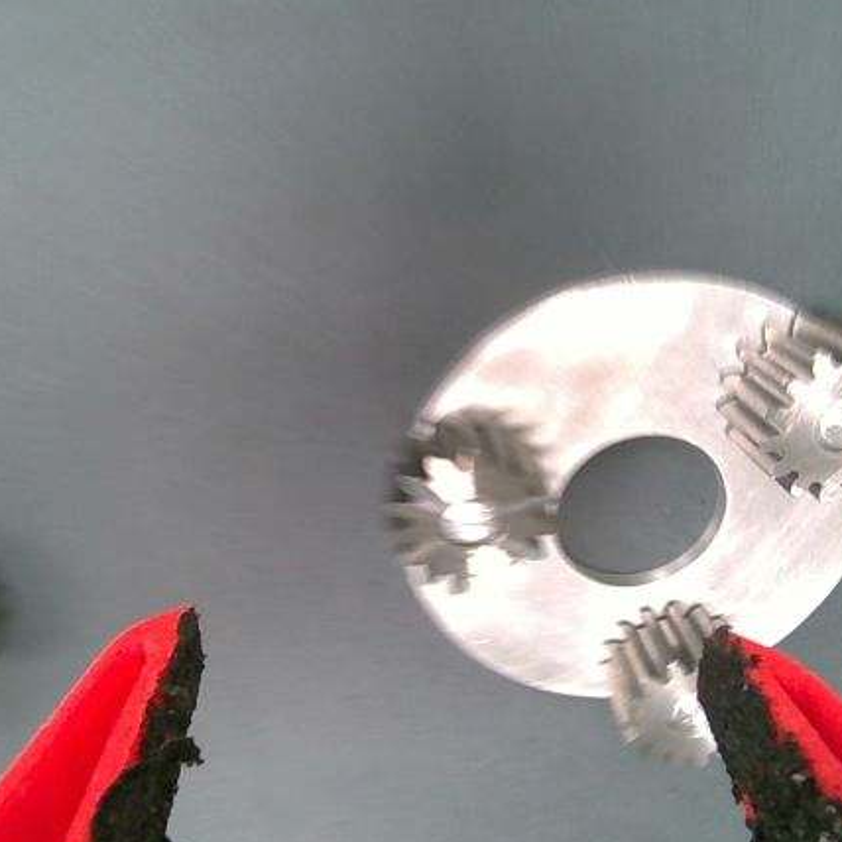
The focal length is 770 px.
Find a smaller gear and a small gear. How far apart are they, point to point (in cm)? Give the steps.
Smaller gear: at (654, 658), depth ≈ 22.7 cm
Small gear: at (825, 412), depth ≈ 17.6 cm
Difference across the image ≈ 7.3 cm
Depth difference = 22.7 − 17.6 = 5.1 cm
Distance = √(difference across the image² + depth difference²) = √(7.3² + 5.1²) = 8.9 cm
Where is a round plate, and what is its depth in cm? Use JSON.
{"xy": [606, 362], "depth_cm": 20.5}
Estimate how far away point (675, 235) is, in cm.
19.4
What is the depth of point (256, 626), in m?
0.25
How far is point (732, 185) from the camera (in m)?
0.19
